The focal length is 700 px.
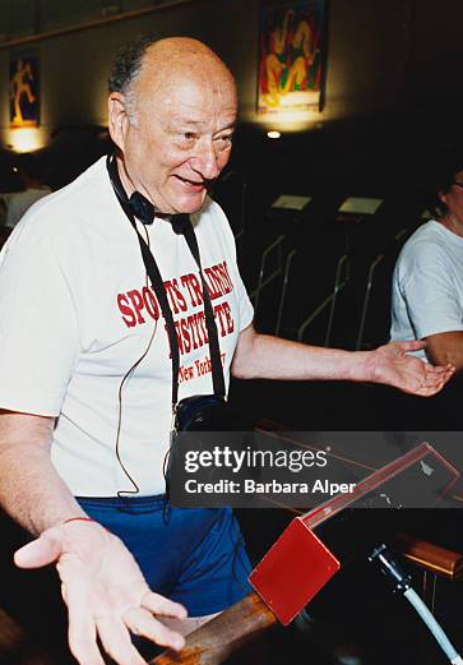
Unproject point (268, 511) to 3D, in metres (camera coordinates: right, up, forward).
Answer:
(0.13, -0.62, 2.40)

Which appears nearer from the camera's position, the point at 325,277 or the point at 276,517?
the point at 276,517

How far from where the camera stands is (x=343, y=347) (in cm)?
621

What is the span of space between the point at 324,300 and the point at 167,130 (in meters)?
5.76

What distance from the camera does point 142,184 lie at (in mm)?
1369

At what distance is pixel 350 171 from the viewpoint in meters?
7.34

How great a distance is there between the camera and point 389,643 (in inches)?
90.2

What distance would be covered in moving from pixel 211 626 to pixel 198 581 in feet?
2.69

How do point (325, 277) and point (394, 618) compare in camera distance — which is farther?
point (325, 277)

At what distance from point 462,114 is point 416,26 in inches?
42.6

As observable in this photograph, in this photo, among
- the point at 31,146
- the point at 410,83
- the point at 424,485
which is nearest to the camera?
the point at 424,485

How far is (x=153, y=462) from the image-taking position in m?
1.39

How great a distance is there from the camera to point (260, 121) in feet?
26.7

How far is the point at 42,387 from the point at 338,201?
6.26 metres

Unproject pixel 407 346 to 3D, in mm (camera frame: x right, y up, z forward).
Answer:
(433, -35, 1725)

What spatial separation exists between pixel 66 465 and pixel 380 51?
660 cm

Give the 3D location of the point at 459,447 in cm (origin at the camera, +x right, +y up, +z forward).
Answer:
(65, -33, 198)

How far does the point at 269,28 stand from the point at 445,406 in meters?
6.75

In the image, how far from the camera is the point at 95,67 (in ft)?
34.0

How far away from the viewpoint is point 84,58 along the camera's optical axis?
1052cm

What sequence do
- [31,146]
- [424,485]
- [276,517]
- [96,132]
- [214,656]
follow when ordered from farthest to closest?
[31,146] → [96,132] → [276,517] → [424,485] → [214,656]

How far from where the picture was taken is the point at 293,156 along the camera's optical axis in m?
7.71

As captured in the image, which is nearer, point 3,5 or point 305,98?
point 305,98
